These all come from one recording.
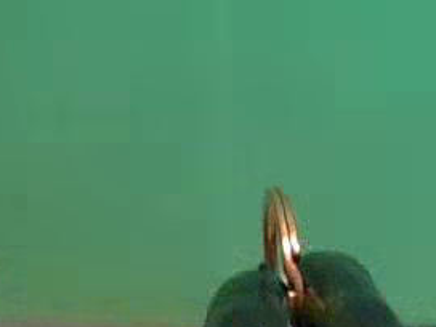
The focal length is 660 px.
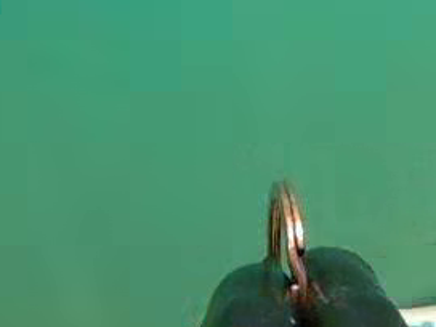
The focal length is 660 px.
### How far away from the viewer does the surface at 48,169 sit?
Looking through the camera, the surface at 48,169 is about 28.3 cm away.

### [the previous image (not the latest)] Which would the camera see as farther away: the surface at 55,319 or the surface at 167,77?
Between the surface at 167,77 and the surface at 55,319, the one that lies farther from the camera is the surface at 55,319.

